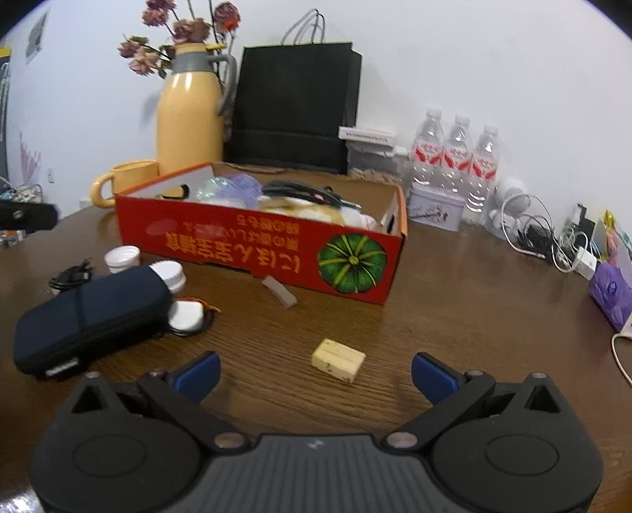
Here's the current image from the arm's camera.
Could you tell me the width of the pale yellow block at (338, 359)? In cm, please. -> about 3.2 cm
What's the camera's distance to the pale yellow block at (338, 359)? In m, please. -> about 0.187 m
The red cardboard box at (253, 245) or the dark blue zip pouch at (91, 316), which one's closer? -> the dark blue zip pouch
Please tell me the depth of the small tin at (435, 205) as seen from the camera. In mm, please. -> about 492 mm
